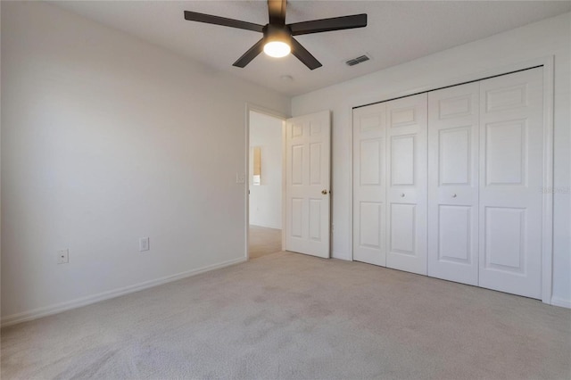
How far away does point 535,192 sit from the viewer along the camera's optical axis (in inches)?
91.1

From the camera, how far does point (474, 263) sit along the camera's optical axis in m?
2.64

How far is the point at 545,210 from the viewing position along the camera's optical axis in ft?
7.40

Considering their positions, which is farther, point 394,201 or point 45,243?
point 394,201

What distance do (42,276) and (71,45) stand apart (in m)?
1.84

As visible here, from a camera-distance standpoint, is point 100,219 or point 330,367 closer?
point 330,367

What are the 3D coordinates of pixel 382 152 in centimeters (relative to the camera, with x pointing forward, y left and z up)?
(329, -120, 46)

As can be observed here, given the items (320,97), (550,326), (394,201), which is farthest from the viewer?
(320,97)

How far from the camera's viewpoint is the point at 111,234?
238 centimetres

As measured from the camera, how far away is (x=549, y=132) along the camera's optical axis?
224cm

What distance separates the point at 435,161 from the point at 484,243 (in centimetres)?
93

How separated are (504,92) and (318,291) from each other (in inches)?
100

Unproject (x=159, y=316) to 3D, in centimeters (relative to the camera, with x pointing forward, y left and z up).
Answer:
(203, 97, -97)

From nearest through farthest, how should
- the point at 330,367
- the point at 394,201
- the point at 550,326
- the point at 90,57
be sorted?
the point at 330,367 → the point at 550,326 → the point at 90,57 → the point at 394,201

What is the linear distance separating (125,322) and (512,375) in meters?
2.42

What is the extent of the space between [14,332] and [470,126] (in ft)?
13.5

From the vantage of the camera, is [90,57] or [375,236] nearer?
[90,57]

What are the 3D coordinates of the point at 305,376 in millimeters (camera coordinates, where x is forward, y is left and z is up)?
(1386, -105, -974)

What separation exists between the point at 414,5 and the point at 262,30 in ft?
4.01

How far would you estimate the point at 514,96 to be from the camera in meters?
2.43

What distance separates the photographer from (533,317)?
2014mm

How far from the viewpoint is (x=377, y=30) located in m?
2.41

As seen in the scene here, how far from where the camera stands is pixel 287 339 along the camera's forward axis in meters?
1.72
